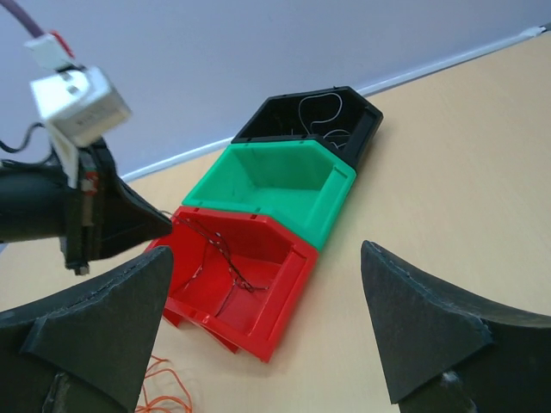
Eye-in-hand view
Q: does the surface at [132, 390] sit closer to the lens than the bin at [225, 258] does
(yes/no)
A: yes
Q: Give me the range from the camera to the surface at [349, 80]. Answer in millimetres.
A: 608
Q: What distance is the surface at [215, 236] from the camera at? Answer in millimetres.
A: 420
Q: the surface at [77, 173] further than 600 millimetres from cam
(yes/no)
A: no
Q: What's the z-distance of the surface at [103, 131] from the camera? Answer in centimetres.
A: 21.9
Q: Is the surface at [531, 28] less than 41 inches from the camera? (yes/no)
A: yes
